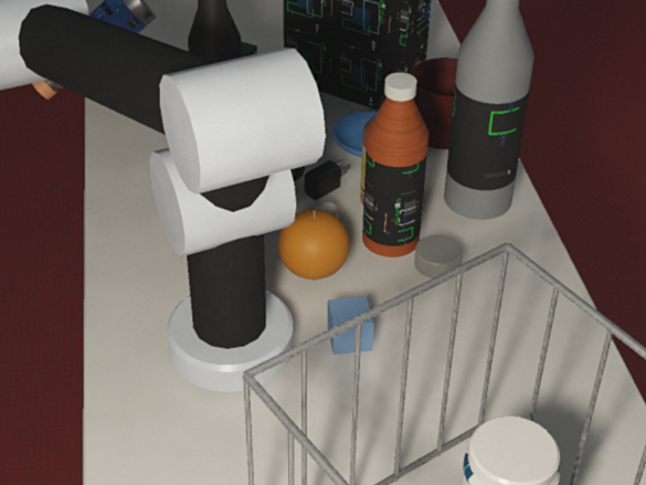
camera to the point at column 211, row 393 distance pls
Answer in a sentence.
Answer: It's 100.5 centimetres away.
What depth would a depth sensor at the camera report for the block @ column 345, row 313? Tell me briefly.
Answer: About 103.4 centimetres from the camera.
Judging from the image, how far is the block @ column 345, row 313 from the bottle @ column 394, row 171? Answer in a sentence.
Answer: The distance is about 15.3 centimetres.
How far away from the viewer does the cylinder @ column 436, row 255 sit? Answer in a sentence.
Answer: The depth is 112.4 centimetres.
The plug @ column 325, row 179 — depth? Answer in a sentence.
Answer: The plug @ column 325, row 179 sits about 121.4 centimetres away.
I need to know if the point at column 451, row 266 is closer than 300 centimetres to the camera.
Answer: yes
the depth at the bottle @ column 394, row 171? Tell me briefly.
Answer: 108.3 centimetres.
